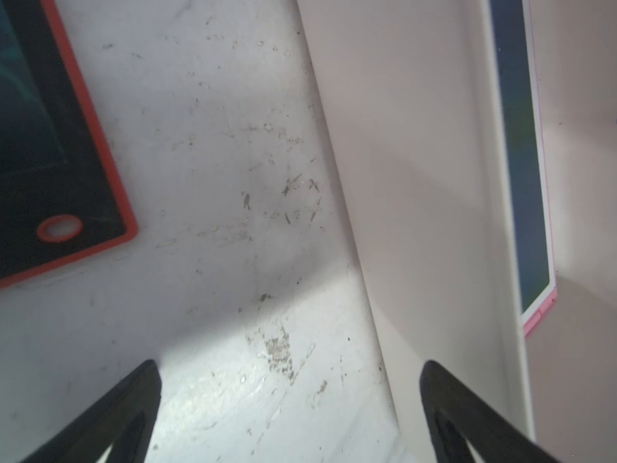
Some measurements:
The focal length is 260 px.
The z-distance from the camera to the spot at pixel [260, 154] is 0.115 metres.
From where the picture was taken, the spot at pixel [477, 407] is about 0.074 metres away.
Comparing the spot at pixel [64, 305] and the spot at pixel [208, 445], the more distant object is the spot at pixel [208, 445].
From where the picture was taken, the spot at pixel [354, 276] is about 0.146 metres away.
